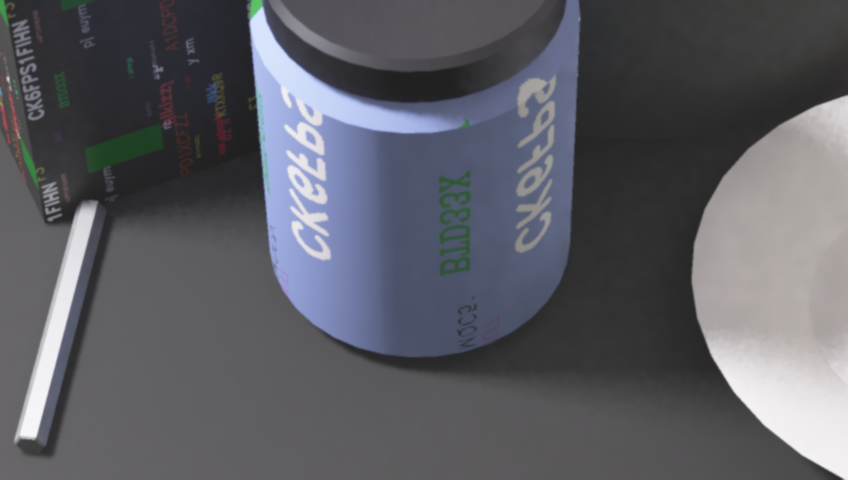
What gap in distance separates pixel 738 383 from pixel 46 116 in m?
0.20

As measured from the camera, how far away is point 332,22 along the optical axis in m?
0.65

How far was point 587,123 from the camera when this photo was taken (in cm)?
77.8

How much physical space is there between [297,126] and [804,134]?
163mm

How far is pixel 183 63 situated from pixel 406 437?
4.66 inches

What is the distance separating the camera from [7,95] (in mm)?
748

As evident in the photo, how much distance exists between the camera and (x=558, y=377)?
0.73 meters

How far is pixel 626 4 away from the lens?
0.74 m

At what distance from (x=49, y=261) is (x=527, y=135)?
6.11 inches

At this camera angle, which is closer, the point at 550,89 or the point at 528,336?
the point at 550,89

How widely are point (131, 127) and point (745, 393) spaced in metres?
0.18

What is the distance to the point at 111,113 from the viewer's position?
74.2cm

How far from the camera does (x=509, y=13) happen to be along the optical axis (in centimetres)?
65.4

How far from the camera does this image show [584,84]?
30.15 inches

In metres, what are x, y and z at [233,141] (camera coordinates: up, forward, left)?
(0.028, 0.772, 0.053)

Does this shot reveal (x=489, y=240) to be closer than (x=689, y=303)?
Yes

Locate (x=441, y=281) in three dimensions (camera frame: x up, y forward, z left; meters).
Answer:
(-0.011, 0.702, -0.004)

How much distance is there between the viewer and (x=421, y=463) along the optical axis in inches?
27.99

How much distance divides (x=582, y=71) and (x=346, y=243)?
0.10 meters

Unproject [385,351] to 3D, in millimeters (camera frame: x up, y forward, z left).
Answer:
(-29, 725, 10)
